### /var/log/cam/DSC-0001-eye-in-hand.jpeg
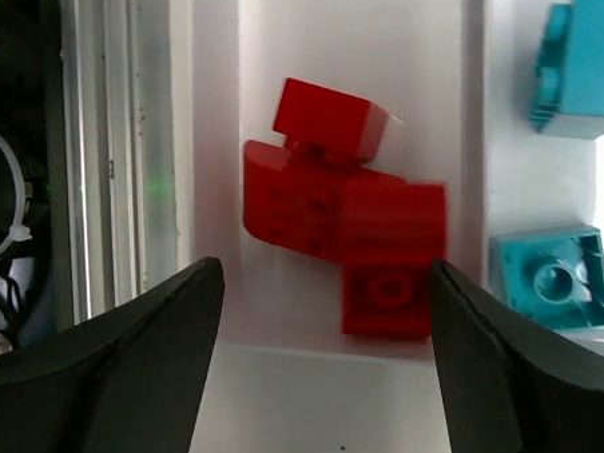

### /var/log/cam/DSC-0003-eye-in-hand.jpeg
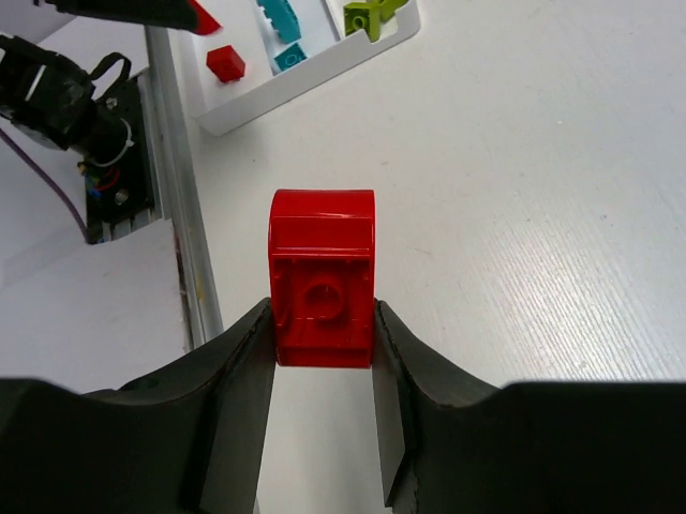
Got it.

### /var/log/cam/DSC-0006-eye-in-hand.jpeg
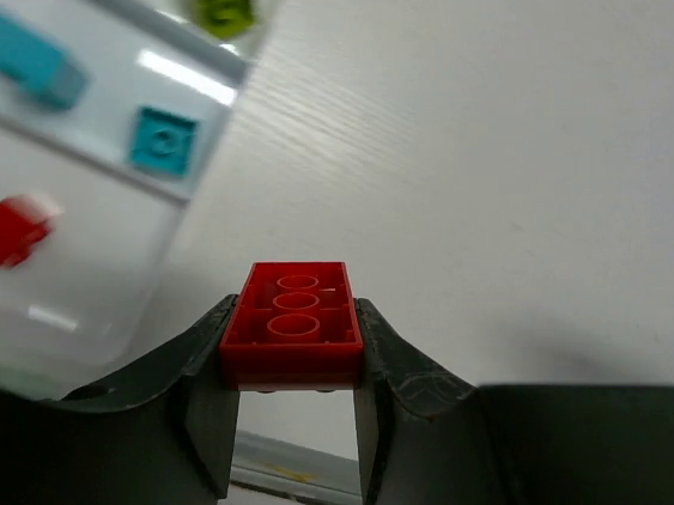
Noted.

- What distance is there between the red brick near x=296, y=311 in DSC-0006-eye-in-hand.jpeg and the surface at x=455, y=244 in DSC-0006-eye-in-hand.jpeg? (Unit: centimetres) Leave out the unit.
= 24.7
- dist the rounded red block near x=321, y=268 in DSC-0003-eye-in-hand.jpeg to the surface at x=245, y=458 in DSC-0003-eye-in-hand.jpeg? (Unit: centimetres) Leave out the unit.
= 5.7
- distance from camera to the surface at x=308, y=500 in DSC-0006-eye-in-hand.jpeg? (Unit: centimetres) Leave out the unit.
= 34.1
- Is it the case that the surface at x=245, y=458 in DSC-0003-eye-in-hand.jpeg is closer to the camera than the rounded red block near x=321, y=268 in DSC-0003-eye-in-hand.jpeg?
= yes
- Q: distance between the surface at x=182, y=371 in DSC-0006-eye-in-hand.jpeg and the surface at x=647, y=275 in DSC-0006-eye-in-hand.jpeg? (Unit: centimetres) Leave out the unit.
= 44.7
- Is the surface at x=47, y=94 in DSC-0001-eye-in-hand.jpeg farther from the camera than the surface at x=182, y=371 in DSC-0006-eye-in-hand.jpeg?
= yes
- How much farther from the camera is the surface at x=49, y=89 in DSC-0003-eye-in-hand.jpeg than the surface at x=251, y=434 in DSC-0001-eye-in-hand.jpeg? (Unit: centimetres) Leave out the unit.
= 17.0
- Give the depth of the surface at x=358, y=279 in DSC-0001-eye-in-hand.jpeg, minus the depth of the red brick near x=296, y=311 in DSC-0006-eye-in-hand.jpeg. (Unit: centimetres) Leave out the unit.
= 2.9
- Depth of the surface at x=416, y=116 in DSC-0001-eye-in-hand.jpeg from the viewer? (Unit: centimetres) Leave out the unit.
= 19.3
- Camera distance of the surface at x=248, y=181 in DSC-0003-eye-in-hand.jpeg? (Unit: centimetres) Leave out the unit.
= 44.9
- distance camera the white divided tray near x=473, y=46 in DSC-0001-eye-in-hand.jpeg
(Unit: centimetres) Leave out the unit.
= 18.3
